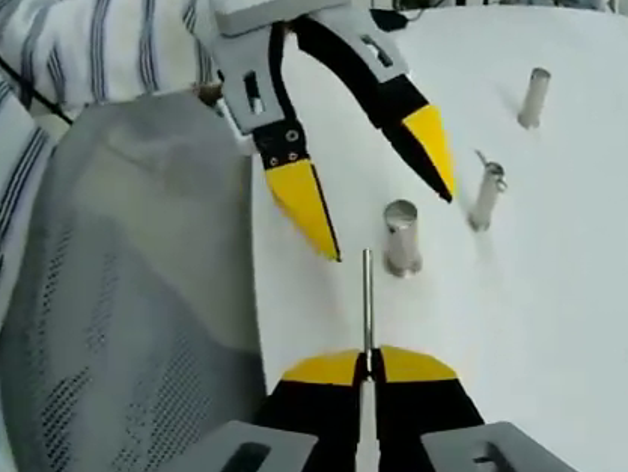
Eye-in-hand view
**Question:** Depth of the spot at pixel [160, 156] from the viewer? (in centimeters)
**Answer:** Around 25.2 cm.

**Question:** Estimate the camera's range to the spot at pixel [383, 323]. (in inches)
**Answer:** Around 8.1 in.

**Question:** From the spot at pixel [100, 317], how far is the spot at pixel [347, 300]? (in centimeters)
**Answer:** Around 17.1 cm.

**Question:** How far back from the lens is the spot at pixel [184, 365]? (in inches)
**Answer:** Around 7.9 in.

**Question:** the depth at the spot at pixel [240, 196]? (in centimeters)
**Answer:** Around 30.9 cm.

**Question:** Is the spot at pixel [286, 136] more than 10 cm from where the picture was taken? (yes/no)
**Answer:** Yes.

